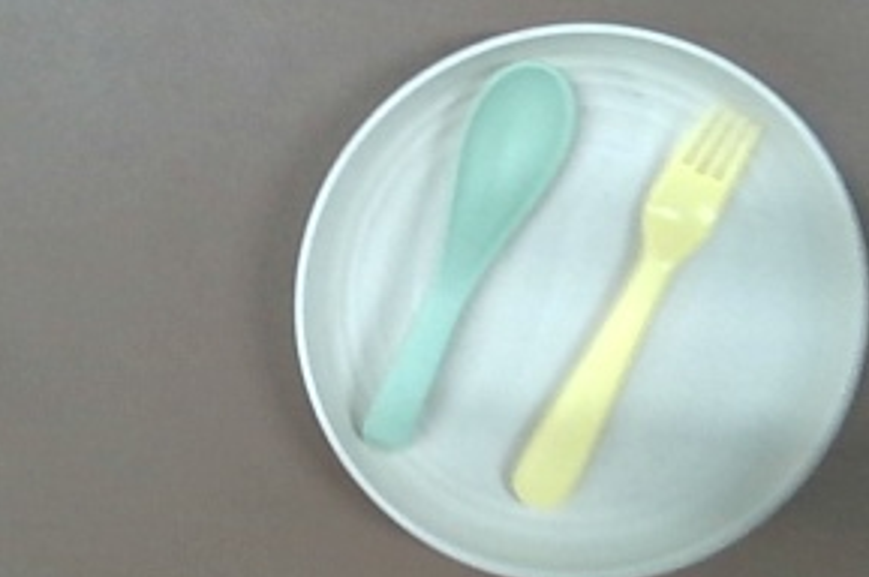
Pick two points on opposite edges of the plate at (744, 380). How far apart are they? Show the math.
Actual size ~ 20.3 cm
Edges: (296, 305), (867, 305)
Apparent size = 867 - 296 = 571 px
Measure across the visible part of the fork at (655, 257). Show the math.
Actual size ~ 16.1 cm
Edges: (526, 504), (732, 113)
Apparent size = sqrt((732 - 526)**2 + (504 - 113)**2) = 442 px
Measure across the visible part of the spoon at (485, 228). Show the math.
Actual size ~ 14.4 cm
Edges: (413, 436), (543, 64)
Apparent size = sqrt((543 - 413)**2 + (436 - 64)**2) = 394 px
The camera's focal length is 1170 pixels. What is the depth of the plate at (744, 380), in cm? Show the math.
Distance = focal length * actual size / apparent size = 1170 * 20.3 / 571 = 41.6 cm
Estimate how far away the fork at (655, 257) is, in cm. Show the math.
Distance = focal length * actual size / apparent size = 1170 * 16.1 / 442 = 42.6 cm
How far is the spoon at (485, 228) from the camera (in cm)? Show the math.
Distance = focal length * actual size / apparent size = 1170 * 14.4 / 394 = 42.8 cm
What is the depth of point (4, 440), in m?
0.446
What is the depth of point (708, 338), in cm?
43.0
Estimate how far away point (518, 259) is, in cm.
42.9
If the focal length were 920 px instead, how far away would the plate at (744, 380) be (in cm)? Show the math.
Distance = focal length * actual size / apparent size = 920 * 20.3 / 571 = 32.7 cm
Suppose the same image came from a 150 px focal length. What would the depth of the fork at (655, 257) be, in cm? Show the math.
Distance = focal length * actual size / apparent size = 150 * 16.1 / 442 = 5.5 cm
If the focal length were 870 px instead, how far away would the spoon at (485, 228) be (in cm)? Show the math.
Distance = focal length * actual size / apparent size = 870 * 14.4 / 394 = 31.8 cm
